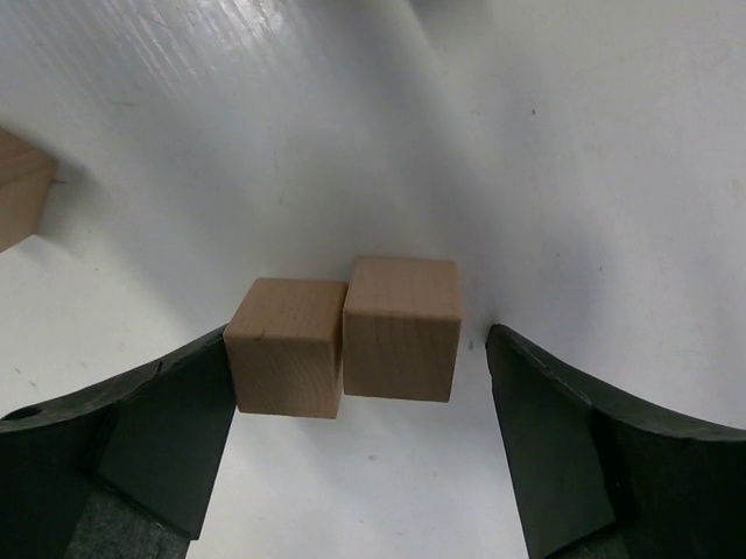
**How much does the wrist need to advance for the fingertips to be even with the cube at <27, 169>, in centimeters?**
1.8 centimeters.

**whats the distance to the block at <402, 305> from the gripper fingers
Report lengths in centimeters.**
3.8 centimeters.

**How far apart sideways are the gripper tips and the cube at <27, 169>, and in what direction, in centimeters?**
Left: 9.0 centimeters.

